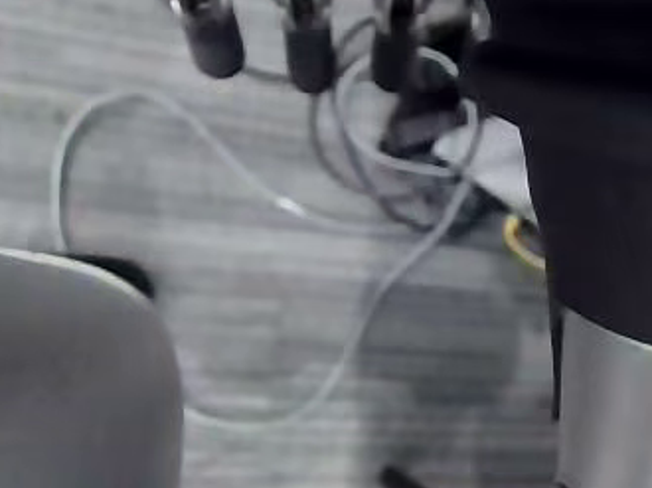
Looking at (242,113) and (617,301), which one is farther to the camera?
(242,113)

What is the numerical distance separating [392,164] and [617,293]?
62.4 cm

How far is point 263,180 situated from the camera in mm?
664

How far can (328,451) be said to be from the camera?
0.659 meters

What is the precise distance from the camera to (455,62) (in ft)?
2.214

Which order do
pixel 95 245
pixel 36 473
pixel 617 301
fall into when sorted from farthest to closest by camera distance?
pixel 95 245, pixel 36 473, pixel 617 301

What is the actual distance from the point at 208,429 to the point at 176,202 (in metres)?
0.235

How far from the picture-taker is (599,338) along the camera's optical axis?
7.5 cm

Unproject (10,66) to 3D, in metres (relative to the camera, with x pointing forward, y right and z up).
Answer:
(0.612, -0.314, 0.180)

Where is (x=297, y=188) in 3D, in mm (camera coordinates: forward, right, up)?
(672, -31, 64)

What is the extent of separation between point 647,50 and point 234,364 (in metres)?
0.618

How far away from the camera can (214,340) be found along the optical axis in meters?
0.637

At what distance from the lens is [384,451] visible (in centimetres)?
67.5

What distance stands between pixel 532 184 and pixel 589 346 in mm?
22

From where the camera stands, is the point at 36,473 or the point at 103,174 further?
the point at 103,174

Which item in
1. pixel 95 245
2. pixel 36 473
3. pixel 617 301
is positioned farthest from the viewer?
pixel 95 245

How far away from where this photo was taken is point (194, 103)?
0.653 meters

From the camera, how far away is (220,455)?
2.065ft

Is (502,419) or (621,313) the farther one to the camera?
(502,419)

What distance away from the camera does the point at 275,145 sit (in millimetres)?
671

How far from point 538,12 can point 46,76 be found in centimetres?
65.4

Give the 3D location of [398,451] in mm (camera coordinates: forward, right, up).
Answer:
(679, 82, -229)
